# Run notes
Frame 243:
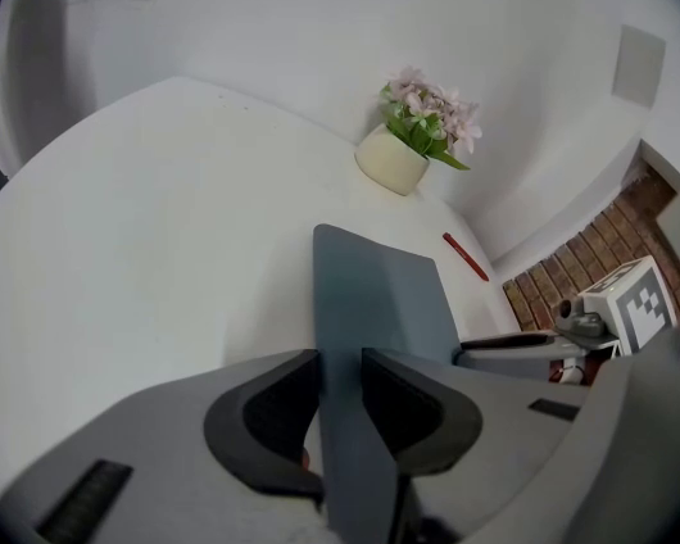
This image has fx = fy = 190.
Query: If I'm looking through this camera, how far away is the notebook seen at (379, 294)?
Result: 5.6 inches
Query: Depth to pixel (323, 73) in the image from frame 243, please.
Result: 9.5 inches
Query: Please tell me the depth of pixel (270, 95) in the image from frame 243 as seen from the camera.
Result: 10.4 inches
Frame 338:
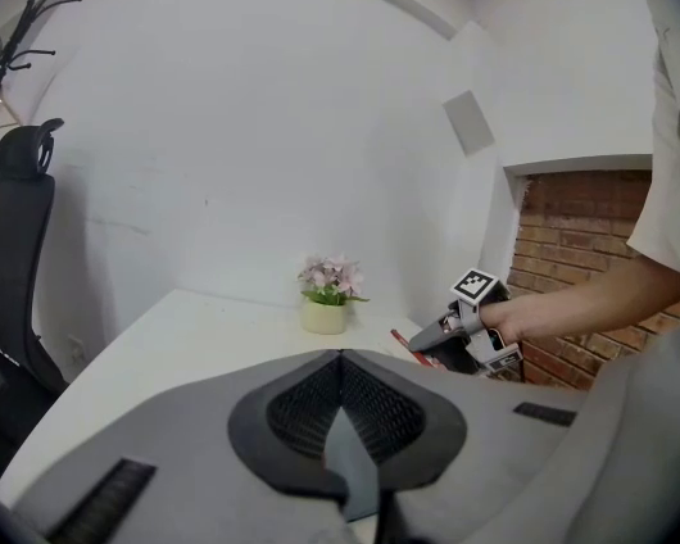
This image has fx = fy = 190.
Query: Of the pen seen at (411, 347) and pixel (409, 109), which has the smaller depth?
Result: the pen seen at (411, 347)
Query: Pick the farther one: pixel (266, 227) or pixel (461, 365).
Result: pixel (266, 227)
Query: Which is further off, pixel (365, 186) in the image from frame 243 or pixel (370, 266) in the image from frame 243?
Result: pixel (365, 186) in the image from frame 243
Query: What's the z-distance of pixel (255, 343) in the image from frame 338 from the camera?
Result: 15.1 inches
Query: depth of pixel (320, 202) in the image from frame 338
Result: 21.6 inches
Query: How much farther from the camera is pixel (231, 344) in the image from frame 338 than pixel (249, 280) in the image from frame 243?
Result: 9.4 inches
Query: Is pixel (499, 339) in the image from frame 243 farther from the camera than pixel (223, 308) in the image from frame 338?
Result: no
